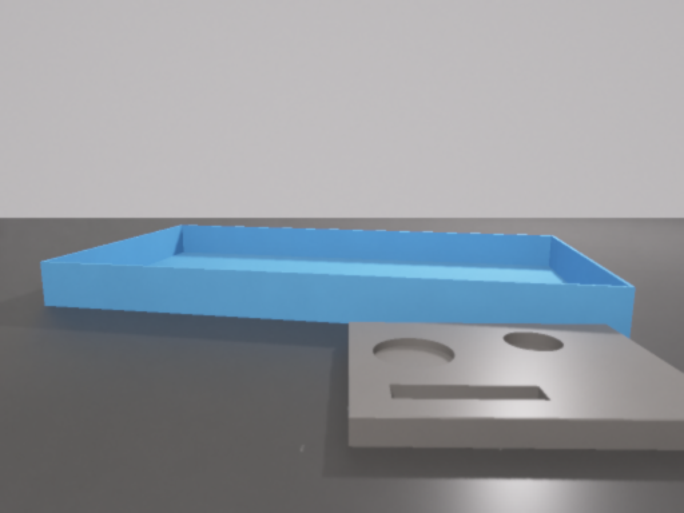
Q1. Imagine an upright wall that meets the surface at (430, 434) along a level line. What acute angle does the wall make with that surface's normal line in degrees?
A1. 90°

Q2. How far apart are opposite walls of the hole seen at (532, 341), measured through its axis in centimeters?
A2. 3 cm

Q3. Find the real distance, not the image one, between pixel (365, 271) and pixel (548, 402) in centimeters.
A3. 29 cm

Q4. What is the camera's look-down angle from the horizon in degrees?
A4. 11°

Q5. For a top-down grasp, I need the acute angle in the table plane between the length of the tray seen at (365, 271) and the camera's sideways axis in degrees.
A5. 10°

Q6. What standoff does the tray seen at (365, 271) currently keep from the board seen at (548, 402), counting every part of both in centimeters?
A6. 1 cm

